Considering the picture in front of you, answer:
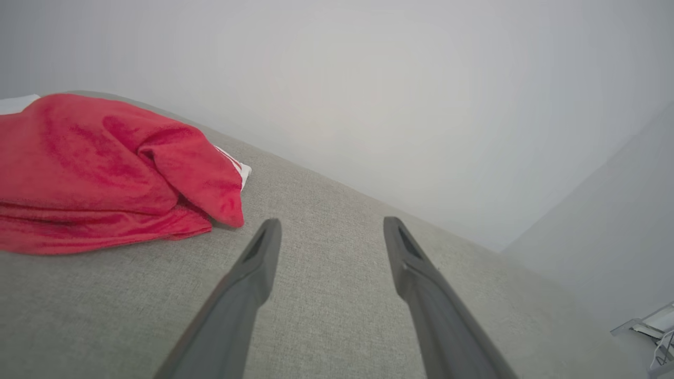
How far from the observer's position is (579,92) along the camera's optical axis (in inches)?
19.85

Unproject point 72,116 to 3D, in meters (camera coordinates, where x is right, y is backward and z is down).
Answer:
(-0.190, -0.178, -0.048)

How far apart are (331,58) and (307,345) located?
17.95 inches

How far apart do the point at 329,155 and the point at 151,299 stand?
0.45 meters

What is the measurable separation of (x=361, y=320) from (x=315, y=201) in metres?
0.16

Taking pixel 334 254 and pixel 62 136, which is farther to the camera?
pixel 334 254

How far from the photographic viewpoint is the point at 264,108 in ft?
1.73

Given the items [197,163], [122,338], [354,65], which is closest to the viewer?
[122,338]

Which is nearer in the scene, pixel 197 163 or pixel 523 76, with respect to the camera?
pixel 197 163

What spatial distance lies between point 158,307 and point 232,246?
72 mm

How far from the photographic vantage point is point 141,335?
0.16m

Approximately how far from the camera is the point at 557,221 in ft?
2.28

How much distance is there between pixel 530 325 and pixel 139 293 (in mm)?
435

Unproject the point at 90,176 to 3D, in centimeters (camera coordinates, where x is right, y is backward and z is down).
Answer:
(-16.9, -17.3, -0.4)

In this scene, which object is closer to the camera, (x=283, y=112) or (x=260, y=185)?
(x=260, y=185)

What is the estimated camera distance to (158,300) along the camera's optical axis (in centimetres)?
17.7

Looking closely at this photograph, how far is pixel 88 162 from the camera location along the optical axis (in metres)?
0.17

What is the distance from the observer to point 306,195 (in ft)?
1.13

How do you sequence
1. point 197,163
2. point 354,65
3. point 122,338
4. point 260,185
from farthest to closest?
1. point 354,65
2. point 260,185
3. point 197,163
4. point 122,338

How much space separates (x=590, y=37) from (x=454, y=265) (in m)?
0.50

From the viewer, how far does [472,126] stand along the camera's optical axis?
54.8 cm

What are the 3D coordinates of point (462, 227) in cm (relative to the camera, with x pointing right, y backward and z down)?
(34.8, -70.6, 12.3)

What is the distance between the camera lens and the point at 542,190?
641 mm
